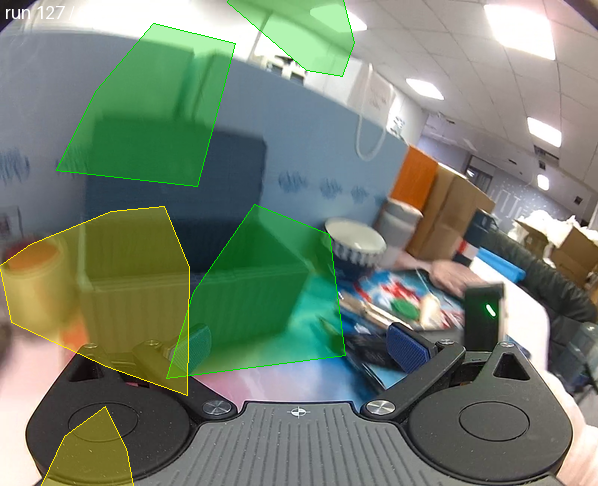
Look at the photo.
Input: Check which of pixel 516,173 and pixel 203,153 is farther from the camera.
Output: Pixel 516,173
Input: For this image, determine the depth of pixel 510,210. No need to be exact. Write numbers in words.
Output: Four hundred eighty-nine centimetres
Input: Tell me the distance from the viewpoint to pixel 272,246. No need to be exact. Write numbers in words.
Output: Thirty-two centimetres
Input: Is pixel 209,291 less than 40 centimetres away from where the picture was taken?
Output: Yes
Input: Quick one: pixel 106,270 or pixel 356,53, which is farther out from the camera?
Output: Pixel 356,53
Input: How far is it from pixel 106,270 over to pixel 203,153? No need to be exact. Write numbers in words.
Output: Sixteen centimetres
